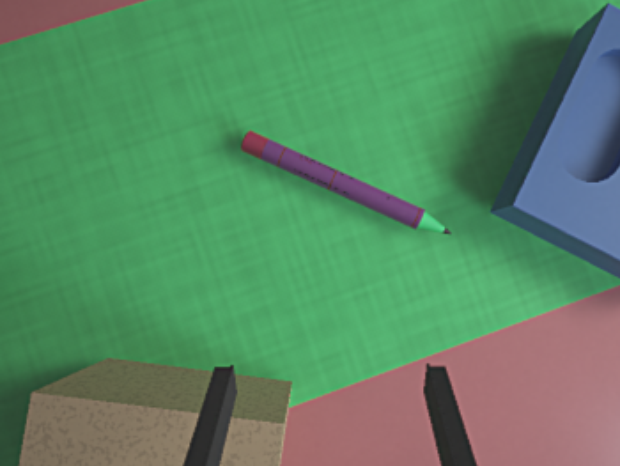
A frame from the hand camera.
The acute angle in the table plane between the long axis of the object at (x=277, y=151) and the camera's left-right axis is 24°.
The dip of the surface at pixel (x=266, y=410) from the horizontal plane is 90°.
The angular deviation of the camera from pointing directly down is 4°.
